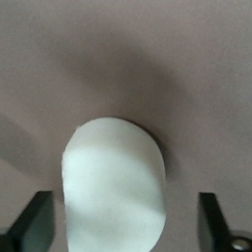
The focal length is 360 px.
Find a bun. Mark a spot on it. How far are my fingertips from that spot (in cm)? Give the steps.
Where the fingertips would meet: at (124, 222), depth ≈ 16.4 cm
Bun: at (115, 194), depth ≈ 14.0 cm
Ahead = object depth - fingertip depth = 14.0 - 16.4 = -2.4 cm
Right of the fingertips ≈ -0.2 cm
Down from the fingertips ≈ -2.0 cm
Straight-line distance = √(ahead² + right² + down²) = √((-2.4)² + (-0.2)² + (-2.0)²) = 3.1 cm
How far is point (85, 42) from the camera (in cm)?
16.2
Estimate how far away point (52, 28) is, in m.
0.160
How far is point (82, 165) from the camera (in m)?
0.143
